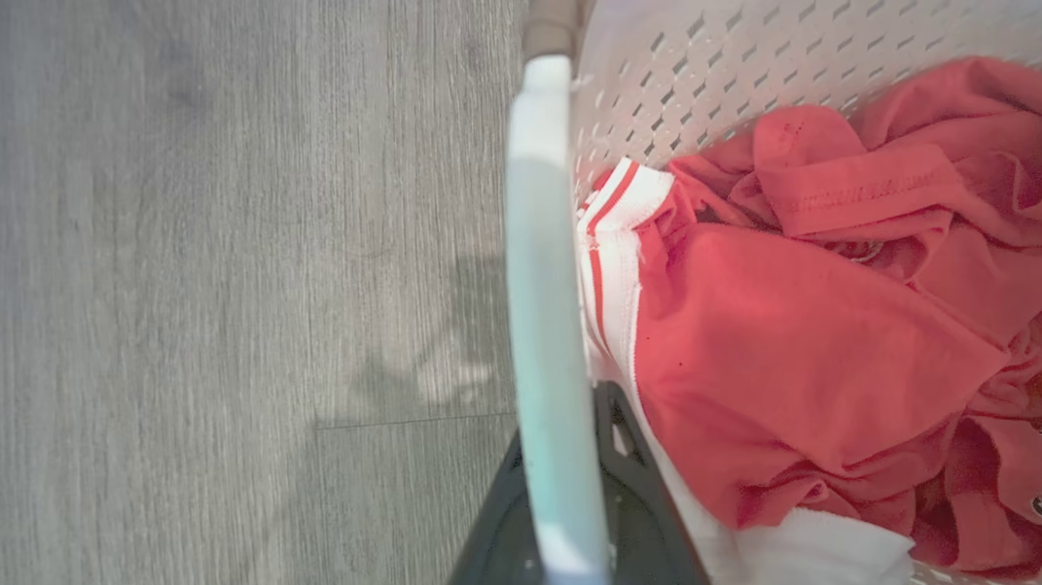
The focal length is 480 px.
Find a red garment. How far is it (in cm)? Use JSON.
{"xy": [887, 392], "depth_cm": 18.7}
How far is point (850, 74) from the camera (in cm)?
17.9
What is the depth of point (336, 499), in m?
0.22
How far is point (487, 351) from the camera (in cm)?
22.8
